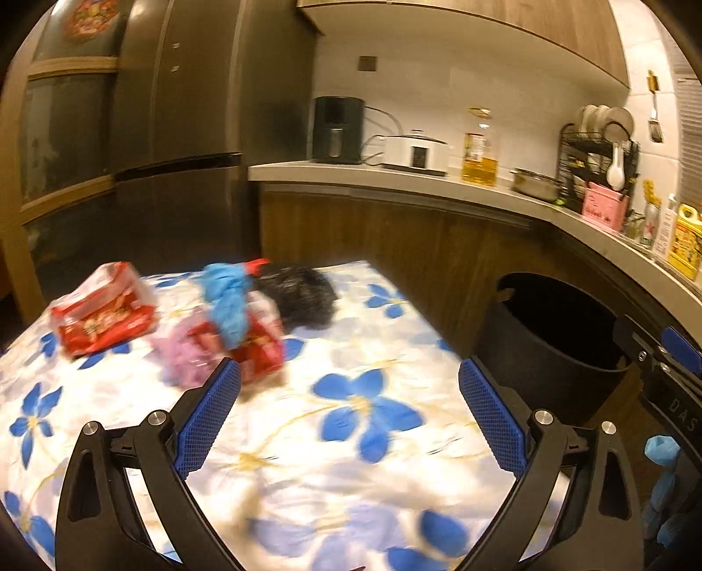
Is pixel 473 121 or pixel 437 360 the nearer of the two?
pixel 437 360

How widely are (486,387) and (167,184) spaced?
1.022 meters

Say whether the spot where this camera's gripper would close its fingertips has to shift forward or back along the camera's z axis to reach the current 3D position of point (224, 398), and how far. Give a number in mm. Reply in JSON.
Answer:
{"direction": "back", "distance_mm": 40}

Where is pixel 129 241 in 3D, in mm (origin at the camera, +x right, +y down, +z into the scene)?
(-971, -203, 897)

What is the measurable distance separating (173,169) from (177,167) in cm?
2.5

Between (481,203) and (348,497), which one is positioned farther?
(481,203)

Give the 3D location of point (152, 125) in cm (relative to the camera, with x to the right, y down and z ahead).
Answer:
(-70.1, -57.5, 64.0)

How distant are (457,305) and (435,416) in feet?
2.419

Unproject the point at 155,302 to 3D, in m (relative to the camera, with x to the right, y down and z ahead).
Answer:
(-0.241, 0.019, 0.276)

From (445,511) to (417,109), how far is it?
4.613 ft

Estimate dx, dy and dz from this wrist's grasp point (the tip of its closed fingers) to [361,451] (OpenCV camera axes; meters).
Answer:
(0.010, 0.092, 0.052)

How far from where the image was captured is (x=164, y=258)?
34.70 inches

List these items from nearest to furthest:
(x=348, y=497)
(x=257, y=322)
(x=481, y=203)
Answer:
1. (x=348, y=497)
2. (x=257, y=322)
3. (x=481, y=203)

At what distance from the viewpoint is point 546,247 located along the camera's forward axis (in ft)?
2.317

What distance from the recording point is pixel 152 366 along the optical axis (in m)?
0.223

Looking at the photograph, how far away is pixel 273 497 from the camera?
141 millimetres

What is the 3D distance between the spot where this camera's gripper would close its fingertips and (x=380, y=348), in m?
0.186

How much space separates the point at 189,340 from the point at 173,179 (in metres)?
0.807

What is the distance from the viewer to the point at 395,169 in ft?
3.143

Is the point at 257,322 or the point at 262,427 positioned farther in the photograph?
the point at 257,322

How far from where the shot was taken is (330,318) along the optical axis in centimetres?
35.2

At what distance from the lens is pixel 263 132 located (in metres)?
0.817

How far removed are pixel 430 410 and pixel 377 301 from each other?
0.220 m

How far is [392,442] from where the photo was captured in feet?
0.631

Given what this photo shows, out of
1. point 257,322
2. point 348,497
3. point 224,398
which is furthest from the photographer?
point 257,322

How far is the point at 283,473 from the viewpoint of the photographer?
0.159 m

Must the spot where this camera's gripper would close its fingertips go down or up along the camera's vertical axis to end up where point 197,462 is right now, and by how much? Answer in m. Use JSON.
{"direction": "down", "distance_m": 0.020}
